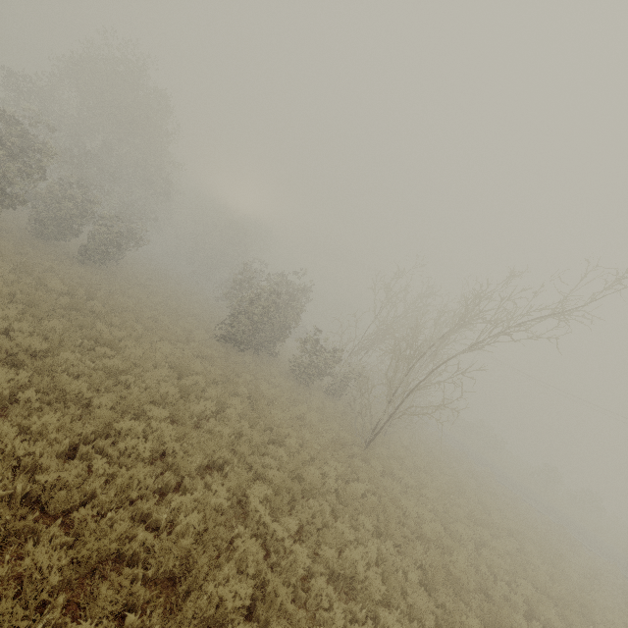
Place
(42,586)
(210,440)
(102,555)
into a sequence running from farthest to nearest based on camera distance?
(210,440) → (102,555) → (42,586)

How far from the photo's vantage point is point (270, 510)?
7.26 m

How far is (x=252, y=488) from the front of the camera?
7188mm

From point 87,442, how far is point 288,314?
18.2m

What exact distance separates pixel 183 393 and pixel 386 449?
444 inches

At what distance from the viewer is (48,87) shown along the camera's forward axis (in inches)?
1053

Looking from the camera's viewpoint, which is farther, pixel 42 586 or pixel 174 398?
pixel 174 398

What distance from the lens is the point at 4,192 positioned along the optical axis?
49.7ft

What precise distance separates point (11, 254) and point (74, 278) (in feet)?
8.26

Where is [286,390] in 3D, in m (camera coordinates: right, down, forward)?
(-1.54, 4.19, 17.30)

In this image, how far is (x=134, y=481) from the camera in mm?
5727

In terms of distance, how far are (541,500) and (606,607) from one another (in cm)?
1545

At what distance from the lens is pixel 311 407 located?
1670 centimetres

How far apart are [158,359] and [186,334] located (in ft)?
19.7

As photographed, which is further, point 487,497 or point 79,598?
point 487,497

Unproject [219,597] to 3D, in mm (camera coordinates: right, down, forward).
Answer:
(-1403, 4194, 4652)

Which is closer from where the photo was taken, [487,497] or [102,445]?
[102,445]

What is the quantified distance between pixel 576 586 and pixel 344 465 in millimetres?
11086

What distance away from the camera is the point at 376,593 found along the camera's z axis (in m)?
6.38

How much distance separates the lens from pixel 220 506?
262 inches

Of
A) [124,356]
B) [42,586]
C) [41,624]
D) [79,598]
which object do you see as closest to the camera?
[41,624]

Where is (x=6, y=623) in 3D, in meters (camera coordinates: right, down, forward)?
(-3.10, 3.12, 3.16)
